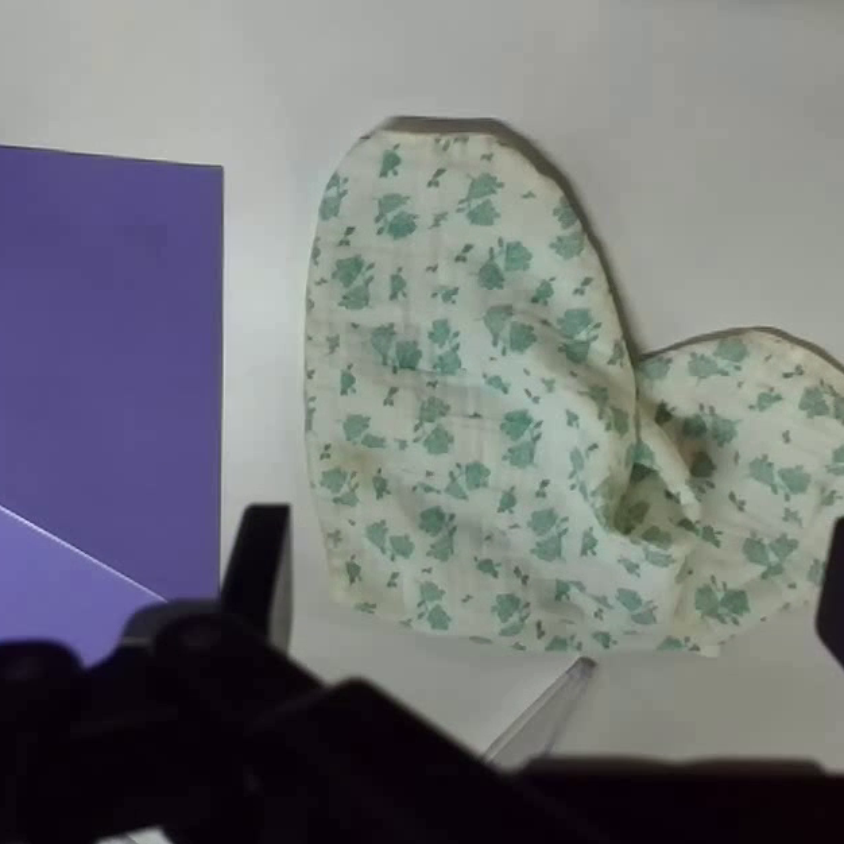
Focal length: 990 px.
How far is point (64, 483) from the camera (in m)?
0.496
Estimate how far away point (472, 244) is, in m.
0.441
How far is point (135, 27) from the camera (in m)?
0.416
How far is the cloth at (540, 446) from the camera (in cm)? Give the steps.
True size ~ 28.3 cm
Edge pixels: (306, 280), (777, 614)
Size in the image = sqrt((777 - 306)**2 + (614 - 280)**2) = 577 px
Distance from the camera = focal length * true size / size in the image = 990 * 28.3 / 577 = 48.6 cm
